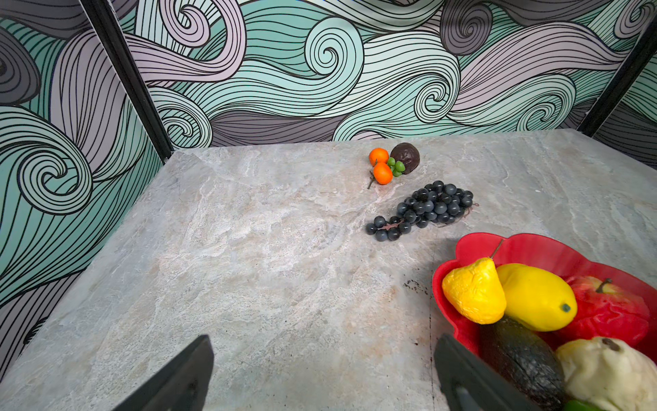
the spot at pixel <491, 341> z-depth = 9.0 inches
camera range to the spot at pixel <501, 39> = 21.4 inches
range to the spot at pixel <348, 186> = 18.8 inches
